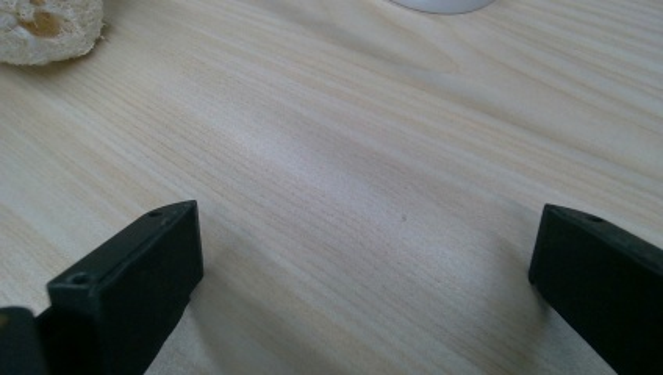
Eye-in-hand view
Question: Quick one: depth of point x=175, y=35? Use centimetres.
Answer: Its depth is about 14.3 cm.

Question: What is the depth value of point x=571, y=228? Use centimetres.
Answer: It's about 7.0 cm away.

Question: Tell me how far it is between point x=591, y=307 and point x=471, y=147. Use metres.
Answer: About 0.064 m.

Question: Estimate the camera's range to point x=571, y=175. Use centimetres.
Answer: 11.2 cm or so.

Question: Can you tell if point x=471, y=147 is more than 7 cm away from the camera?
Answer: yes

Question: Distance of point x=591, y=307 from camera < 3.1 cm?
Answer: no

